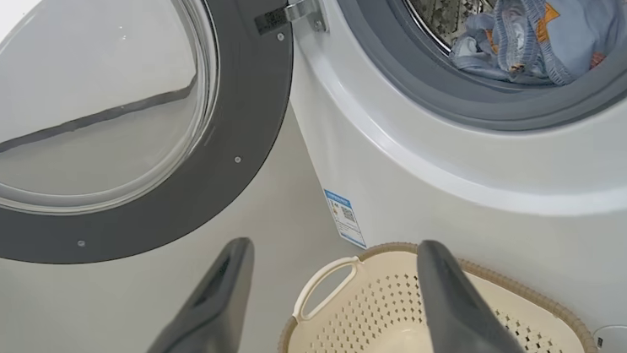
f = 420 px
**Question:** Which lies at a shorter distance from the camera: the clothes at pixel (x=543, y=27) or the basket at pixel (x=332, y=336)? Reply in plain English.
**Answer:** The clothes.

**Question:** The spot at pixel (x=612, y=226) vs the door at pixel (x=35, y=50): is the first one farther from the camera? Reply YES or NO.
**Answer:** NO

**Question:** depth of the spot at pixel (x=92, y=208)
Reply in plain English.
**Answer:** Depth: 42.7 cm.

**Question:** I'd like the distance from the camera to the spot at pixel (x=596, y=317). Reply in plain English.
**Answer:** 36.6 cm or so.

